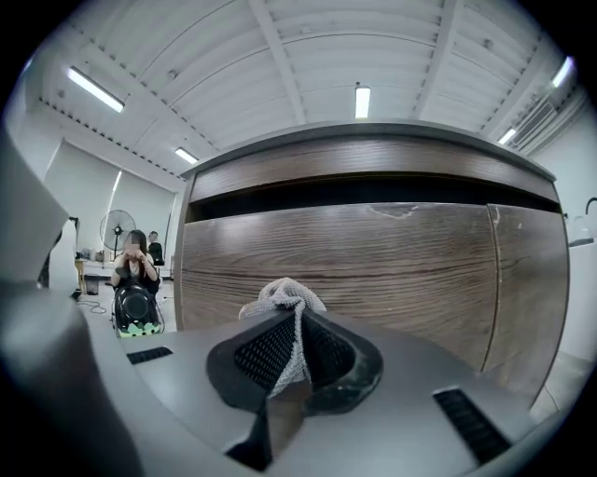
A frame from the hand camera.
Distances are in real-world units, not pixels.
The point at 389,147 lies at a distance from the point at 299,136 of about 9 cm.
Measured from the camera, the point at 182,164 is 261 cm away.
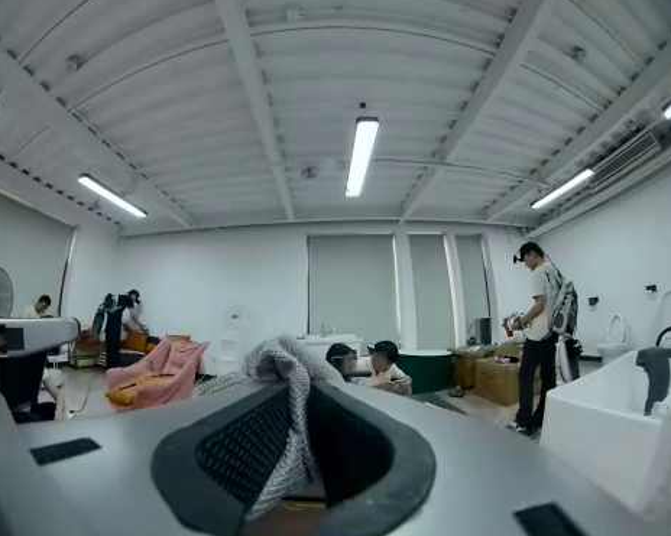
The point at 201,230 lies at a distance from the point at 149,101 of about 257 cm.
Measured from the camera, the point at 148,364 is 138 cm away.
